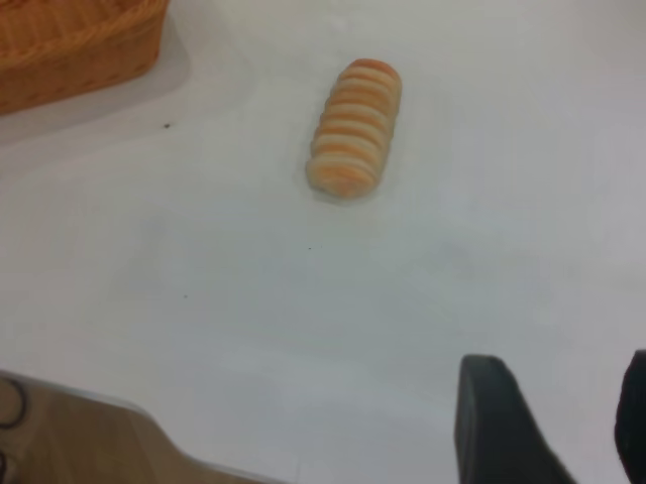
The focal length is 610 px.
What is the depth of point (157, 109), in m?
0.556
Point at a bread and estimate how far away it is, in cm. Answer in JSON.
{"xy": [354, 126], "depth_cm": 50.6}
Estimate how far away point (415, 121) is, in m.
0.567
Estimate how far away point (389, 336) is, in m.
0.454
